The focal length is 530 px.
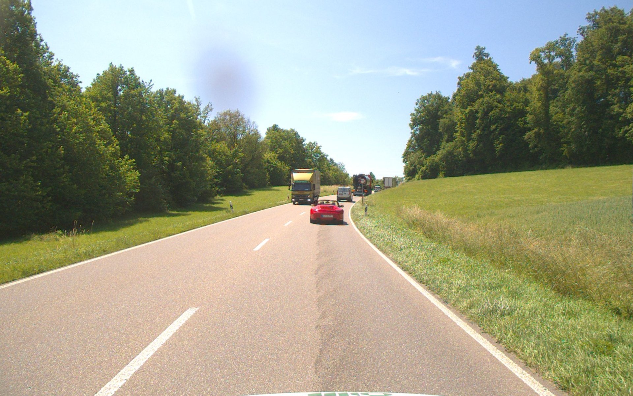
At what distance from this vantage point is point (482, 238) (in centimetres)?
1807

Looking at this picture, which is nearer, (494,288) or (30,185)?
(494,288)

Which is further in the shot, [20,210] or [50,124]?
[50,124]

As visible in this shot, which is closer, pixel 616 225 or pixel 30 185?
pixel 616 225

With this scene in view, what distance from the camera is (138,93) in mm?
63782

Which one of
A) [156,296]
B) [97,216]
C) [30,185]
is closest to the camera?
[156,296]

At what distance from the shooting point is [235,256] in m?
13.6

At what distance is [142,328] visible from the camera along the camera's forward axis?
6.25 meters

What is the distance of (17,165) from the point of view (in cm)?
3693

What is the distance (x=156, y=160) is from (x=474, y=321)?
6463 cm

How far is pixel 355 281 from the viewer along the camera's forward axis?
986 centimetres

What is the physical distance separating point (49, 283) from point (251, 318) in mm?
4793

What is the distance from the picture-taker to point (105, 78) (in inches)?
2573

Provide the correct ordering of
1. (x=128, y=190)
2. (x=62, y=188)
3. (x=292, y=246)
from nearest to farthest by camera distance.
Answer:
(x=292, y=246) → (x=62, y=188) → (x=128, y=190)

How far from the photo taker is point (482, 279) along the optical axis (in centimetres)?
900

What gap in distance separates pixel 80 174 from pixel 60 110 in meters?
7.12

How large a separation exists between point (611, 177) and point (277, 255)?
246 ft

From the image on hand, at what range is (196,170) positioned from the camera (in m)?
70.0

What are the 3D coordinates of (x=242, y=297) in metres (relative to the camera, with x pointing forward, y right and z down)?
(8.20, -1.22, 1.50)

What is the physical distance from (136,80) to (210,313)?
63.3m

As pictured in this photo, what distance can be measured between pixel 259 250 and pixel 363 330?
9.29 m

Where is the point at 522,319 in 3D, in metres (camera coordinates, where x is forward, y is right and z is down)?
(6.31, 2.37, 1.40)

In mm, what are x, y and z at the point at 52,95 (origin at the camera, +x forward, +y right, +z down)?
(46005, -23258, -8130)
